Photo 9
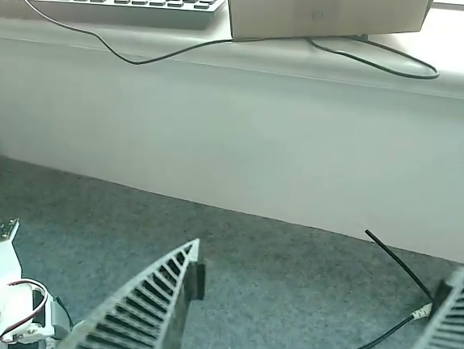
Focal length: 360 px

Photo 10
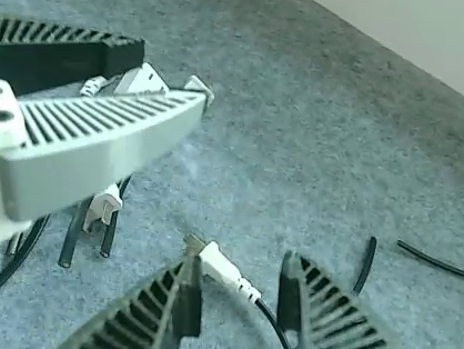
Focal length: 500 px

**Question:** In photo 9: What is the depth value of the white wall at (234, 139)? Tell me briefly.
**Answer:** Looks like 47.6 cm.

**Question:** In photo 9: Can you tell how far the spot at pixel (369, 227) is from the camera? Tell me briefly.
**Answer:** Estimated at 50.0 cm.

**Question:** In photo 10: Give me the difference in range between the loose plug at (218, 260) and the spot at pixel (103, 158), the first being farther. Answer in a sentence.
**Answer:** I'd say 15.1 cm.

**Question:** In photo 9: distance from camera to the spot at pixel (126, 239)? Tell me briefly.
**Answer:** 52.5 cm or so.

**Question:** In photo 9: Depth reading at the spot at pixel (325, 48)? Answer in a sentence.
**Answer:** I'd say 34.9 cm.

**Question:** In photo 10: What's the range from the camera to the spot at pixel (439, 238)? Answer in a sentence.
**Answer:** It's roughly 33.9 cm from the lens.

